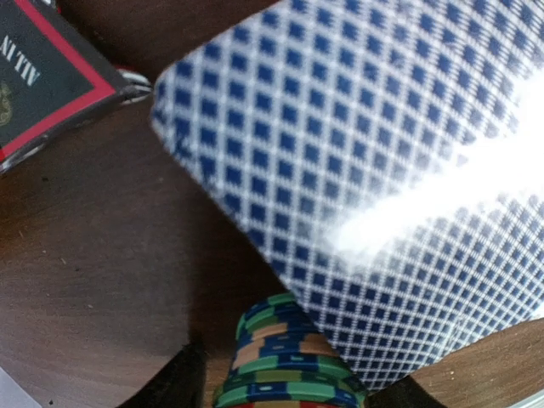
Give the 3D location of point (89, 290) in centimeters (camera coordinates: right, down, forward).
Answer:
(-6.7, 2.7, 8.3)

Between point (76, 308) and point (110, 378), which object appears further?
point (110, 378)

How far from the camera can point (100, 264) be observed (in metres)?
0.078

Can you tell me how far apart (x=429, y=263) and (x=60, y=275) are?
11.5cm

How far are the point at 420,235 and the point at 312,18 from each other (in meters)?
0.044

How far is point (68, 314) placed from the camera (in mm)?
90

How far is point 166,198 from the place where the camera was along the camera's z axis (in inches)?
2.67

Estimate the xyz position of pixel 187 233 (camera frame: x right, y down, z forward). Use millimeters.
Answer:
(-24, 6, 72)

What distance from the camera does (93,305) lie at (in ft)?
0.282

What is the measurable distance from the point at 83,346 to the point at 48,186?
0.078 meters

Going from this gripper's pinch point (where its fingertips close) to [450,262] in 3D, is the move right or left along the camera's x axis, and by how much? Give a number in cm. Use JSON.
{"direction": "right", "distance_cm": 3.6}

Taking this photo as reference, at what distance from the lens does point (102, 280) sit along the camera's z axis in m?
0.081

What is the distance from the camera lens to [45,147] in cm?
6.1

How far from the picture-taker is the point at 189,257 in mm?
75

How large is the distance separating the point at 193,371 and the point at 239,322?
21 mm

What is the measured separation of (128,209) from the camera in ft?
0.227

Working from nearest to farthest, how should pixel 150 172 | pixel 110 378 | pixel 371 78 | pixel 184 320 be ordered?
pixel 371 78 → pixel 150 172 → pixel 184 320 → pixel 110 378

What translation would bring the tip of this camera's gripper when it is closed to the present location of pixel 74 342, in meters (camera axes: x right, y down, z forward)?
(-0.095, 0.007, 0.005)

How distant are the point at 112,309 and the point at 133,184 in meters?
0.052

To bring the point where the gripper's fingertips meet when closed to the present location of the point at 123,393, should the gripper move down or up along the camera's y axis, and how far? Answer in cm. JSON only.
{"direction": "down", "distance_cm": 4.4}

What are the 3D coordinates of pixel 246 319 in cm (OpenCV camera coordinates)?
(-1.0, 3.2, 8.1)

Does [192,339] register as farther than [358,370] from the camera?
Yes

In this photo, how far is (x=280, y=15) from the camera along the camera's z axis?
1.56 inches

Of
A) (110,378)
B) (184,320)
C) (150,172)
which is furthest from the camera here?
(110,378)

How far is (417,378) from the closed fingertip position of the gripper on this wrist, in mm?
66

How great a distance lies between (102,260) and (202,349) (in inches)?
1.73
